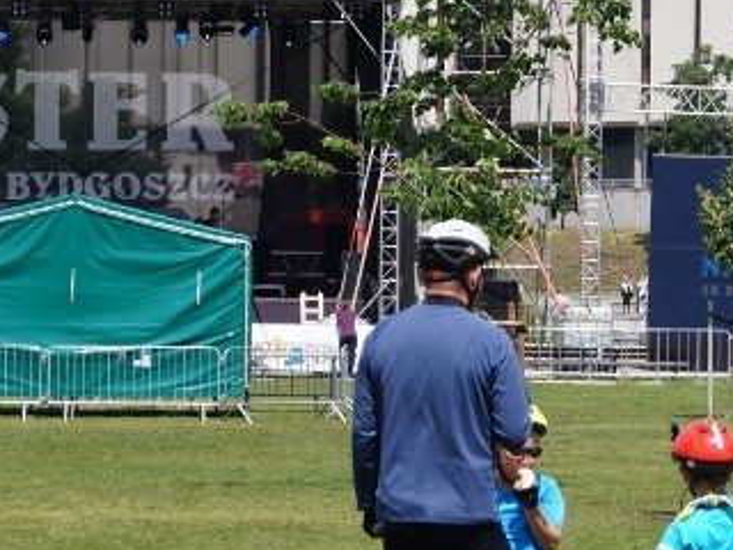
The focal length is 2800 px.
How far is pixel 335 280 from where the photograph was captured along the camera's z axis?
169ft

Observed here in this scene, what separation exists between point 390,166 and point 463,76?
1799cm

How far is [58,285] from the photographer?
117 feet

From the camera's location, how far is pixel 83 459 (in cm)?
2716

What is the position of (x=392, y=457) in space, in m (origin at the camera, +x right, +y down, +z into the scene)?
(0.08, 0.56, 8.70)

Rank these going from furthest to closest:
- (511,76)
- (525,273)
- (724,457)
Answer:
(525,273)
(511,76)
(724,457)

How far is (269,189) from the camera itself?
169 ft

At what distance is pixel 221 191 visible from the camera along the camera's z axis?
169 ft

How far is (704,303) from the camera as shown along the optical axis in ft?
168

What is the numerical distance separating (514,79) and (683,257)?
2232 centimetres

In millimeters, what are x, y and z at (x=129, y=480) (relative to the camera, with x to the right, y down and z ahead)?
(-2050, 1777, 24415)

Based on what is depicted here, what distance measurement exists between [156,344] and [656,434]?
6833mm

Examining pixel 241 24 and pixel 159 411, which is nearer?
pixel 159 411

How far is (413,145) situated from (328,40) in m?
19.0

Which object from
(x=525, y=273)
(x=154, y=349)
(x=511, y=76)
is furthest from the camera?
(x=525, y=273)

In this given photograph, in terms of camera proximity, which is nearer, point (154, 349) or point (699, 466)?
point (699, 466)

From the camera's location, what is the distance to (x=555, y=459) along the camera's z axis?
27.5m

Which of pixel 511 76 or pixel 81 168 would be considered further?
pixel 81 168

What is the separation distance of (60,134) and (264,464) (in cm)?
2579

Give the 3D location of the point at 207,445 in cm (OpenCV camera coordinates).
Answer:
(-167, 180, 2961)

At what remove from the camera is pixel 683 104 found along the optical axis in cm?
6731

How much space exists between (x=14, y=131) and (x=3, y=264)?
1613 centimetres

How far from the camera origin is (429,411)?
342 inches
